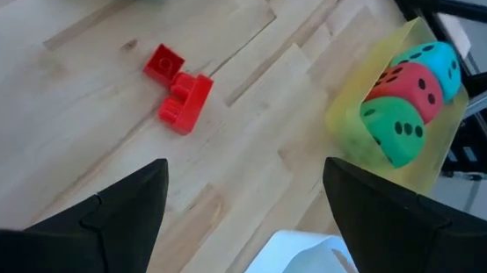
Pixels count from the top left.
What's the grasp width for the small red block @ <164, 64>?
31 mm
